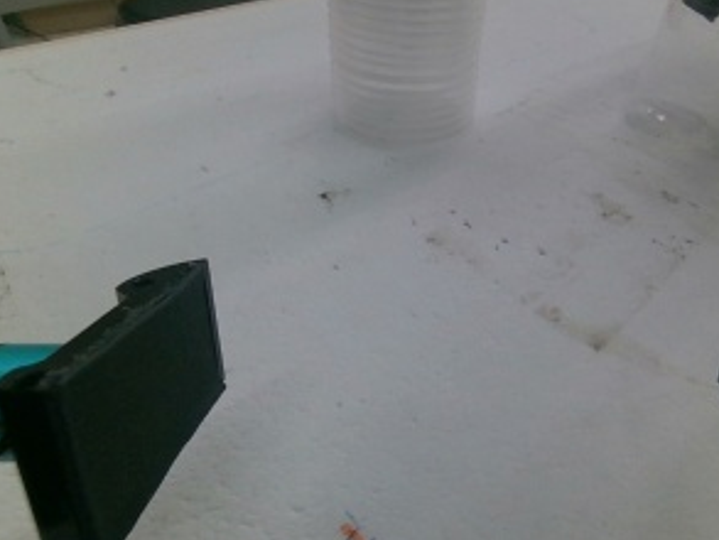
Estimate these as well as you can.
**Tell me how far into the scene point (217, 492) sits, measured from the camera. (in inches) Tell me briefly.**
Relative to the camera, point (217, 492) sits at a depth of 5.1 in.

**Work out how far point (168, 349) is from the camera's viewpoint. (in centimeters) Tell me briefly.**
Point (168, 349) has a depth from the camera of 8.1 cm.

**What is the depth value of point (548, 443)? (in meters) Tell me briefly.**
From the lens, point (548, 443) is about 0.133 m away.

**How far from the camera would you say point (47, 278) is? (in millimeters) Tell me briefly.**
Seen from the camera, point (47, 278) lies at a depth of 188 mm.

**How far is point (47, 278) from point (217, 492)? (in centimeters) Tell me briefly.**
The direct distance between point (47, 278) and point (217, 492) works out to 10.3 cm.

